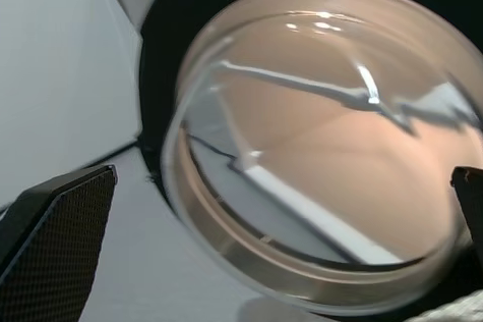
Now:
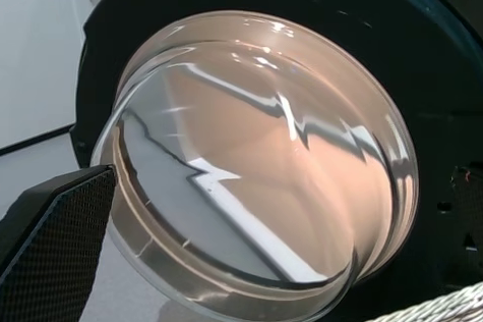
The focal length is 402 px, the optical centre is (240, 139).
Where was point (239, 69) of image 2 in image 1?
[301, 40]
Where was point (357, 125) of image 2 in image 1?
[442, 82]
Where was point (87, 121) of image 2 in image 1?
[152, 126]
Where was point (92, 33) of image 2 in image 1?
[147, 35]
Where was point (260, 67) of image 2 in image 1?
[323, 34]
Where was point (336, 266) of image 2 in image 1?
[434, 239]
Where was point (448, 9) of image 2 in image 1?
out of view
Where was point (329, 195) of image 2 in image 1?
[418, 161]
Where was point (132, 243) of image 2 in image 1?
[211, 240]
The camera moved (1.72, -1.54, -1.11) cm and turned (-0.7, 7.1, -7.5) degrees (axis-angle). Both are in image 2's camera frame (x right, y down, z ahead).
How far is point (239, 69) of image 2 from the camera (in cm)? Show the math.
Match in image 1: (301, 40)
Lens distortion: small
Without the rotation = (301, 40) rotated by (0.7, -7.1, 7.5) degrees = (264, 42)
Shift in y = 42 - 69 = -27 px
Pixels from centre = 42 - 139 = -97 px
Depth = (focal length · move down - pixels from centre · move ahead) / shift = (402 · (-1.54) - (-97) · (-1.11)) / (-27) = (-619.08 - 107.67) / (-27) = -726.75 / (-27) = 26.9 cm
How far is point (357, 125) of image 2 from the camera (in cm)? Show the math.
Match in image 1: (442, 82)
Lens distortion: small
Without the rotation = (442, 82) rotated by (0.7, -7.1, 7.5) degrees = (389, 102)
Shift in x = 389 - 357 = 32 px
Pixels from centre = 389 - 240 = 149 px
Depth = (focal length · move right - pixels from centre · move ahead) / shift = (402 · 1.72 - 149 · (-1.11)) / 32 = (691.44 - (-165.39)) / 32 = 856.83 / 32 = 26.8 cm
